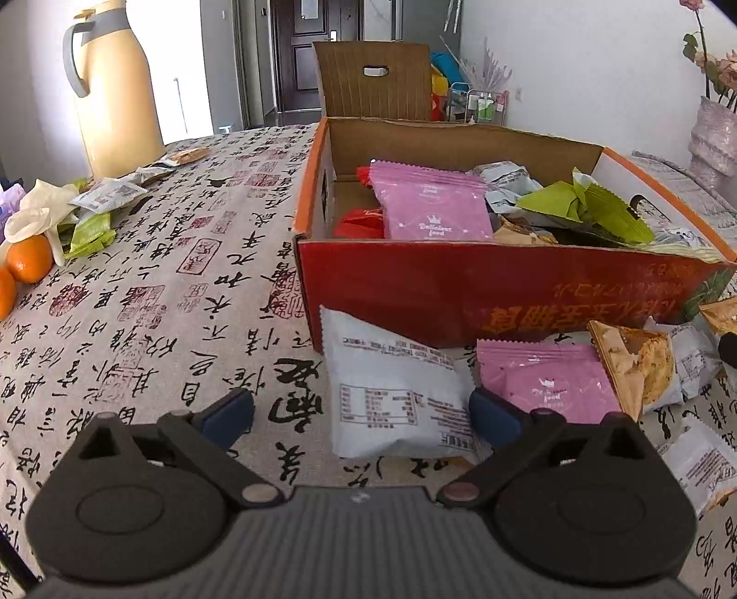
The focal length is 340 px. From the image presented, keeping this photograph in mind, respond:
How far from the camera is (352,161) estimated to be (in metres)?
0.32

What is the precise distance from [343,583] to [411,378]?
0.322 ft

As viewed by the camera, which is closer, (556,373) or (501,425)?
(501,425)

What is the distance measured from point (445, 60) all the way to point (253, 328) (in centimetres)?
266.5

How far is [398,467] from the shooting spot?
0.441 ft

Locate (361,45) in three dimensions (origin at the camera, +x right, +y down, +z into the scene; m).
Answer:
(-0.002, -0.841, 0.869)

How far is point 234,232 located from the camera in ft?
0.89

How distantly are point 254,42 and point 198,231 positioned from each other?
3.88 m

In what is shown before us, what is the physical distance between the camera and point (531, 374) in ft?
0.46

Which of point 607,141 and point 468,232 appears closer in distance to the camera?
point 468,232

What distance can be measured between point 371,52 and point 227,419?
3.814 ft

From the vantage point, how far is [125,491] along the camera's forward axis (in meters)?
0.05

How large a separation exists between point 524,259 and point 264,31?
456.9 centimetres

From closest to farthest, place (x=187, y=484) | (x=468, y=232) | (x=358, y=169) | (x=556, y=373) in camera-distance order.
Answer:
1. (x=187, y=484)
2. (x=556, y=373)
3. (x=468, y=232)
4. (x=358, y=169)

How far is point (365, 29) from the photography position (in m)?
3.29

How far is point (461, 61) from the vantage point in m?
2.22

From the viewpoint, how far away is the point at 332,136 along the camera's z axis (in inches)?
11.98

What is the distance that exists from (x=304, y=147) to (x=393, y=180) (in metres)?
0.31

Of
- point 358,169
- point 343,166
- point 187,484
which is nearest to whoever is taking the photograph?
point 187,484

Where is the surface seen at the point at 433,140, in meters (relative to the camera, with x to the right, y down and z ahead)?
(0.071, -0.168, 0.311)

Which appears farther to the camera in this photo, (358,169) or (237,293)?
(358,169)

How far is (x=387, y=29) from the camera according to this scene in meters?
3.28

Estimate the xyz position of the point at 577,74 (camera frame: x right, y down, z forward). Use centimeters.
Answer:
(87.7, -95.3, 95.3)
